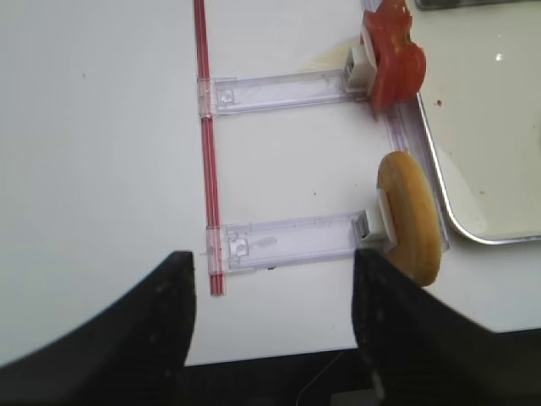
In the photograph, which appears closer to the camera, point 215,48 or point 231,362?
point 231,362

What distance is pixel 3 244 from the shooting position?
342 mm

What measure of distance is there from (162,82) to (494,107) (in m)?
0.301

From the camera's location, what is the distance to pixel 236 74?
389mm

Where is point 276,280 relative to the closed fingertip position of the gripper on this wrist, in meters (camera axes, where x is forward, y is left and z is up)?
(0.206, -0.003, -0.049)

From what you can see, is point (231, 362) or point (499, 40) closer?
point (231, 362)

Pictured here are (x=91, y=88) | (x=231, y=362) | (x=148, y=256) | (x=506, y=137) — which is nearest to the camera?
(x=231, y=362)

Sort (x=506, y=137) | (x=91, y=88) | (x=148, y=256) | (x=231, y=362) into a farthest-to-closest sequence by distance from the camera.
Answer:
(x=91, y=88) → (x=506, y=137) → (x=148, y=256) → (x=231, y=362)

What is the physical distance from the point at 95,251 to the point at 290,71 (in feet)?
0.761

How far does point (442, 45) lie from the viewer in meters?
0.392

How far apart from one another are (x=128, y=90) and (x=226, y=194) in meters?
0.139

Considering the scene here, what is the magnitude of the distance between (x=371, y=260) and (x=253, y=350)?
23.3cm

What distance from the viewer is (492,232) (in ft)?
1.096

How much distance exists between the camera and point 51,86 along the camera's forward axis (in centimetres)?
38.9

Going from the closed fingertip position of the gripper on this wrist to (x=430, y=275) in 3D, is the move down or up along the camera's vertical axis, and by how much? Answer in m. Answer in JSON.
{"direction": "down", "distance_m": 0.028}

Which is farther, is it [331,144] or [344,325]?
[331,144]

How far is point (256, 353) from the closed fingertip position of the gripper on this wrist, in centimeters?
21.4

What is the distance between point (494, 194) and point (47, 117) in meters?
0.395

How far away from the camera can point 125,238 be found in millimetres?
341

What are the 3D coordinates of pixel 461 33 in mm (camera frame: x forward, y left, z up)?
(395, -180, 142)

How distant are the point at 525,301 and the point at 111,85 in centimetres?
39.4

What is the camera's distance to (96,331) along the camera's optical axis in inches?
2.97

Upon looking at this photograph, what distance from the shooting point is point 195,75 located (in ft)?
1.276

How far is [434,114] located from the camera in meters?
0.369

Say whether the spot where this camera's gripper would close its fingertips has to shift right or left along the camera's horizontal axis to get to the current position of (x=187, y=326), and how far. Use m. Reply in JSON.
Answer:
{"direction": "left", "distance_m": 0.023}

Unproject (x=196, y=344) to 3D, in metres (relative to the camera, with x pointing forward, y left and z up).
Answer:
(0.313, 0.057, -0.122)

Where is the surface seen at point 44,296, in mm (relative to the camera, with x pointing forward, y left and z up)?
(327, 178, -89)
